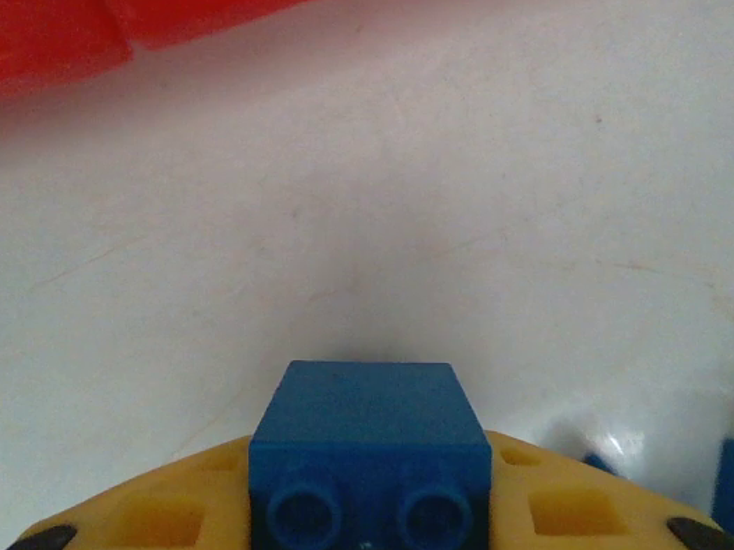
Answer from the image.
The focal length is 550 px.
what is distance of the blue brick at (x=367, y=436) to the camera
It's roughly 2.9 inches from the lens.

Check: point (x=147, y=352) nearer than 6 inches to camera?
yes

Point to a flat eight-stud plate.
I can't answer that: there isn't a flat eight-stud plate in the photo.

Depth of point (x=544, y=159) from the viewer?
Somewhere near 4.7 inches.

